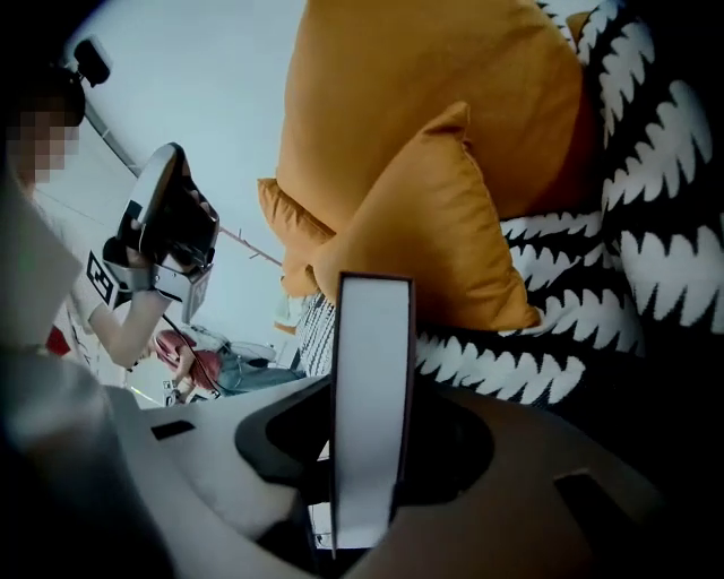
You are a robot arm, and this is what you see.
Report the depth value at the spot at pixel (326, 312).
Around 70.0 centimeters.
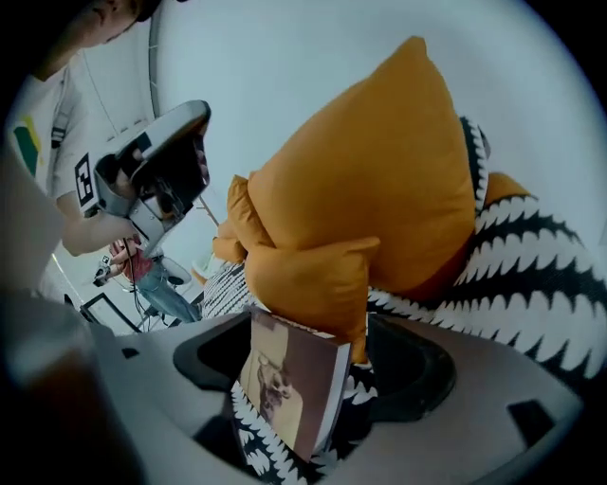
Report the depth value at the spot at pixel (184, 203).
Around 16.3 centimeters.
